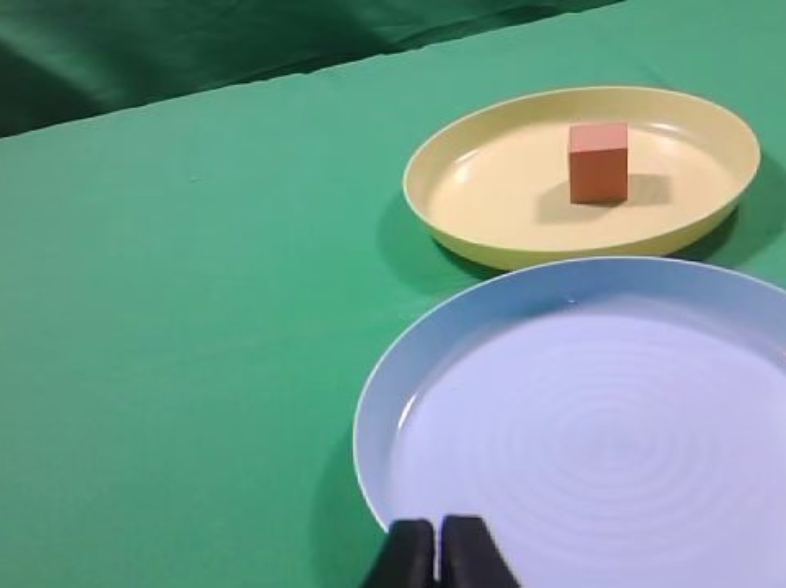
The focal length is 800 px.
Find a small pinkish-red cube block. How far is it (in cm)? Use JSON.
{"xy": [600, 160], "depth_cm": 45.0}
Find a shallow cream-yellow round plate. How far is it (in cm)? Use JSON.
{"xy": [474, 164], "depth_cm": 51.5}
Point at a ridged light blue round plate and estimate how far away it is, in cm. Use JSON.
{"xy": [633, 443], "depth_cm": 31.7}
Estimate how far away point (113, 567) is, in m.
0.312
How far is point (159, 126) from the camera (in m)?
0.654
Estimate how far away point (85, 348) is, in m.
0.428
